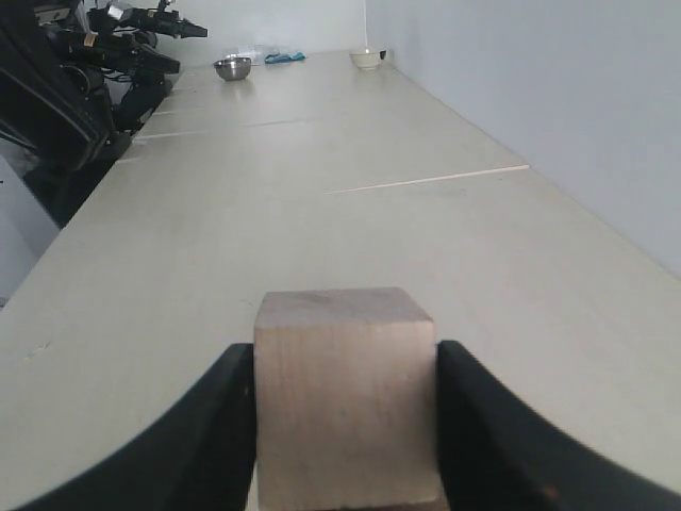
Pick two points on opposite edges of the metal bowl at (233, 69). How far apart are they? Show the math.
Actual size ≈ 11.0 cm
Opposite edges: (215, 68), (250, 68)
Size in the image = 250 − 215 = 35 px
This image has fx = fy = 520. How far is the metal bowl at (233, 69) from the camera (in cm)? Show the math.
Depth = focal length × actual size / size in the image = 520 × 11.0 / 35 = 163.4 cm
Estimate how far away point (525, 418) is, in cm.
8.4
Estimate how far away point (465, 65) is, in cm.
98.3
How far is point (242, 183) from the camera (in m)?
0.858
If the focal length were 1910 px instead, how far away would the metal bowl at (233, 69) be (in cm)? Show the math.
Depth = focal length × actual size / size in the image = 1910 × 11.0 / 35 = 600.3 cm
